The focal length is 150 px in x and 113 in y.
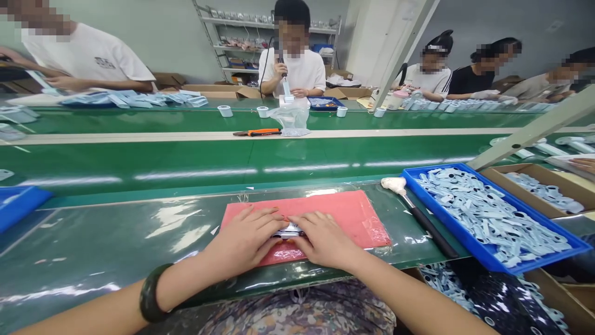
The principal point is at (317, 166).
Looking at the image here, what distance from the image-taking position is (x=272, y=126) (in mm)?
867

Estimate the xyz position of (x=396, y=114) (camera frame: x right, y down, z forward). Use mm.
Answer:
(582, -516, 1089)

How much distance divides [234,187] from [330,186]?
277mm

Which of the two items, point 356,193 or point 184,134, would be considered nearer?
point 356,193

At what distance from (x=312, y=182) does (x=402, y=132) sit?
58.9 cm

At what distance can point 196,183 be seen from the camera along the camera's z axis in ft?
1.386

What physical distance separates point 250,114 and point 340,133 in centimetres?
51.8

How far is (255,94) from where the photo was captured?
1.129 metres

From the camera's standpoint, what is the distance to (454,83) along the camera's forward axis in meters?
1.512

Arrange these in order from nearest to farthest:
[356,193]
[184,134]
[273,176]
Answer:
[356,193] → [273,176] → [184,134]

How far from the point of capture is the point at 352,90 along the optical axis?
1.597 m

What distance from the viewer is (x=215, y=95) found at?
1090 mm

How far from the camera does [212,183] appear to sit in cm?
42.7

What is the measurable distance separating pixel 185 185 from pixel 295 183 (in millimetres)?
309

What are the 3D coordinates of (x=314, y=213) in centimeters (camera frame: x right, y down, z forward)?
(-0.7, 13.0, 31.5)

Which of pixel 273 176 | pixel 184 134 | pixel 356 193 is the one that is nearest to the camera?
pixel 356 193

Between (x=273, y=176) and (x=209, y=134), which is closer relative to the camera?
(x=273, y=176)

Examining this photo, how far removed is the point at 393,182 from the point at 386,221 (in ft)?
0.473

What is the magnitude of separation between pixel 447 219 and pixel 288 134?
0.639 metres

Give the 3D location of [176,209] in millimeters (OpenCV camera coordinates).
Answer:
(-341, 134, 354)

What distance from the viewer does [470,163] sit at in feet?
1.618

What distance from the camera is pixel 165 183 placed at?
0.421m

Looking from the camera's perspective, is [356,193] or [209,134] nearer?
[356,193]
